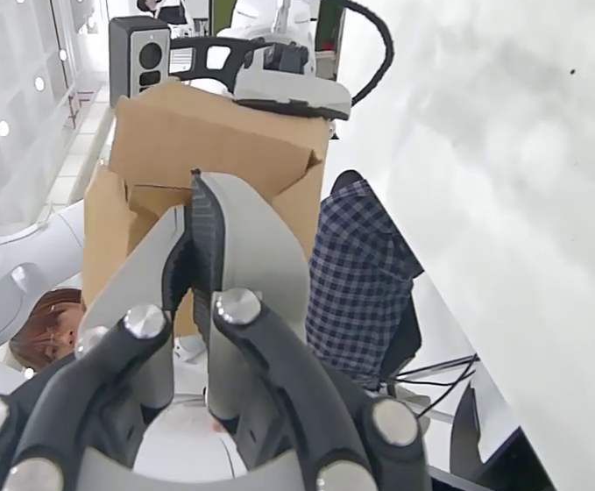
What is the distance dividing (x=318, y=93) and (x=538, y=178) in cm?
17.3

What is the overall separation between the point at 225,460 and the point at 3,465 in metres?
0.38

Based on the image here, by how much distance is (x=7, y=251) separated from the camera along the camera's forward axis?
0.45 m

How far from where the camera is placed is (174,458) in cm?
38.1

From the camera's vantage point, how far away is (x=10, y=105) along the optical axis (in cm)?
497.9

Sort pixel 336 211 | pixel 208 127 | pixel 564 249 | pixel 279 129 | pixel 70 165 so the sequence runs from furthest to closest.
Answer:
pixel 70 165 → pixel 336 211 → pixel 564 249 → pixel 279 129 → pixel 208 127

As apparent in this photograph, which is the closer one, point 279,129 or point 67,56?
point 279,129

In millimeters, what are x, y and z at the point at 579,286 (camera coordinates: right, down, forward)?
(165, 24, 276)

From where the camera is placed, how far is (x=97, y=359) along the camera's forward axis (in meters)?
0.07

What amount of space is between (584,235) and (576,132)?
0.06 metres

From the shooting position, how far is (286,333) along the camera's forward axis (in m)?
0.08

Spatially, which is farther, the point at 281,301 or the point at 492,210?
the point at 492,210

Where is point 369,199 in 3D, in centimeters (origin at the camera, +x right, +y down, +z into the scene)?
(11.1, -7.4, 70.6)

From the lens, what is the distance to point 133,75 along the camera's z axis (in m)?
0.25

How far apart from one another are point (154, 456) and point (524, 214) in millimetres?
361

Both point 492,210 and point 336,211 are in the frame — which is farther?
point 336,211

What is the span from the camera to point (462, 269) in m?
0.39

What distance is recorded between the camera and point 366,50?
0.52 m

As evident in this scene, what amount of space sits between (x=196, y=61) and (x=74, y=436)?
12.00 inches

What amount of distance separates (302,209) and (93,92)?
7902mm

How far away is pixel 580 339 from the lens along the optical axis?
0.915 feet

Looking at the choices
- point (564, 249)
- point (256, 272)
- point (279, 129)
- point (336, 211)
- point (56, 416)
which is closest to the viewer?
point (56, 416)

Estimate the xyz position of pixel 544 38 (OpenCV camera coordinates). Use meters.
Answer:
(0.156, -0.130, 0.275)
